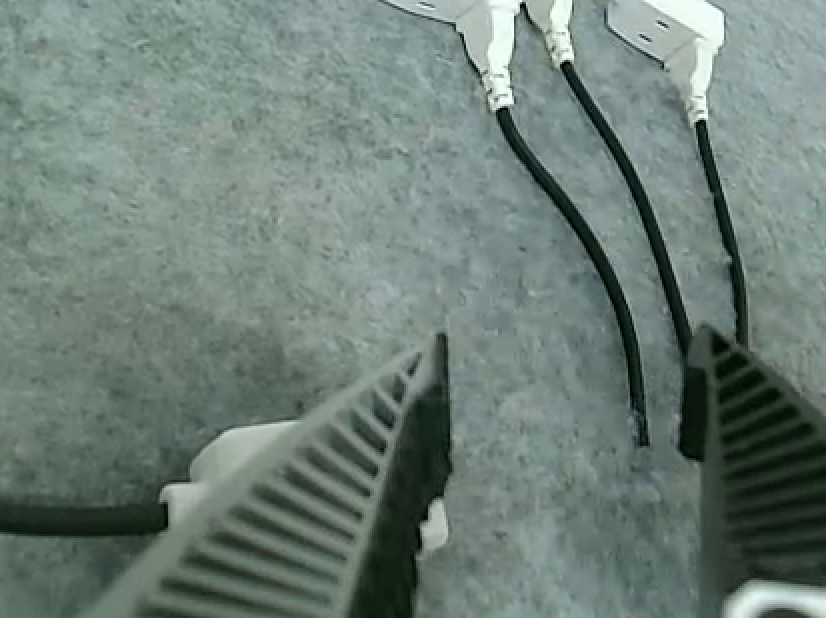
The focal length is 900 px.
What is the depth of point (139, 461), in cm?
18.6
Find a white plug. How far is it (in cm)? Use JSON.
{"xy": [659, 17], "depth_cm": 40.3}
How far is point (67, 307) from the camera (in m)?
0.194
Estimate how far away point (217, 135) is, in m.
0.243
